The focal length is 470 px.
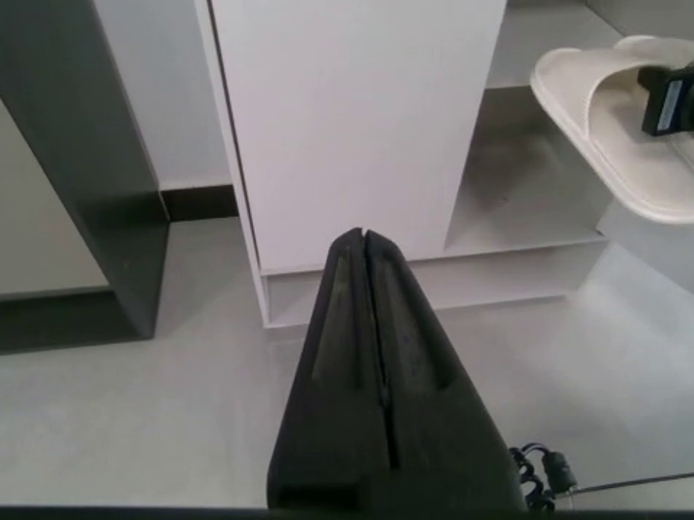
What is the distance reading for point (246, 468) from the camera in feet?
1.517

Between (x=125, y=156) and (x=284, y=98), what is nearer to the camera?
(x=284, y=98)

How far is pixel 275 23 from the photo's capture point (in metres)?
0.302

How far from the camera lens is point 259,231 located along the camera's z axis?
43.4 centimetres

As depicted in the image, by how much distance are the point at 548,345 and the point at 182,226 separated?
50.1cm

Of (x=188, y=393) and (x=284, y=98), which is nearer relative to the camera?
(x=284, y=98)

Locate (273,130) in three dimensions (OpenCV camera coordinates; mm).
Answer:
(-56, -99, 360)

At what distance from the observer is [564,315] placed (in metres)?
0.596

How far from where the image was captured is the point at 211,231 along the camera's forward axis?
0.652m

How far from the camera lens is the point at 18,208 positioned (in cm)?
37.8

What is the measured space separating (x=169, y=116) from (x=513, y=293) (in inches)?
18.36

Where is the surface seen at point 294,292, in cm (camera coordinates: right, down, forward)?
(-6.4, 3.9, 56.9)

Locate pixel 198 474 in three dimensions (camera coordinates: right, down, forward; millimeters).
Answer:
(-146, 212, 456)

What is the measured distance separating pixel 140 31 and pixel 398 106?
0.310 metres

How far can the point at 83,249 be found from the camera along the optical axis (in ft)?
1.369

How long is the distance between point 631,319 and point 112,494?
0.617 metres

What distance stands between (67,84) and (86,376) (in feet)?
1.016

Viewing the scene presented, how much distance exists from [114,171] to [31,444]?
295 mm

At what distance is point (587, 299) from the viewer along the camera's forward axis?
2.010ft

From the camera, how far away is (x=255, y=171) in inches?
15.16

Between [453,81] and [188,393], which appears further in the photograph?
[188,393]
